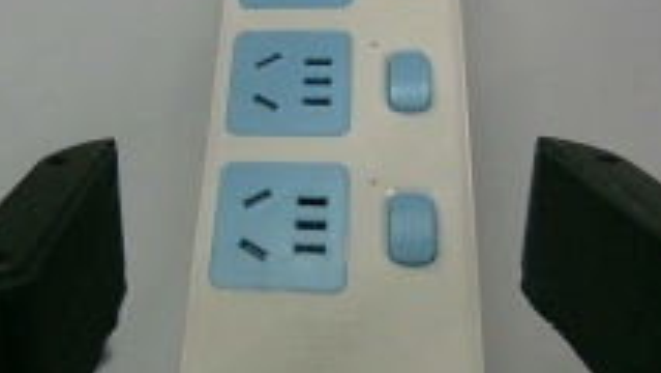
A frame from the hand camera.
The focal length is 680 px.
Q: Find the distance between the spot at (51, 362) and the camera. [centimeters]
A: 7.3 cm
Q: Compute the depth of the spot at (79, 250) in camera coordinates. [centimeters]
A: 8.1 cm
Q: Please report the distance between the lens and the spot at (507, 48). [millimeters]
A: 226 mm
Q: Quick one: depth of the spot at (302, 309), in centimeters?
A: 16.5 cm
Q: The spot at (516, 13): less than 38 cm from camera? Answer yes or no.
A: yes
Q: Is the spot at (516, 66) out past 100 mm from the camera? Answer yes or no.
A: yes
